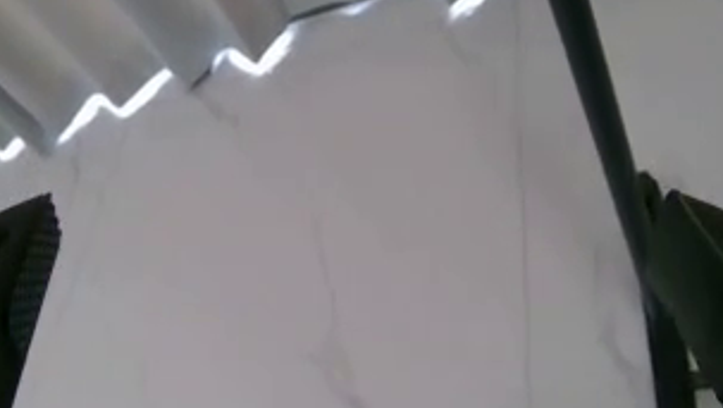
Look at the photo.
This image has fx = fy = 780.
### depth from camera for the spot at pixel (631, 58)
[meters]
1.142 m

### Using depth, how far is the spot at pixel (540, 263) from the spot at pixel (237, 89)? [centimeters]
73.6 cm

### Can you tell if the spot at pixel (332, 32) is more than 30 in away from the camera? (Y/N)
Y

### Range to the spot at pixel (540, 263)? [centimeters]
99.9 cm

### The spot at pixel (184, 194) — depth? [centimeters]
136.8 cm

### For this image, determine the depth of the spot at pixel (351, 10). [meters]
1.480 m

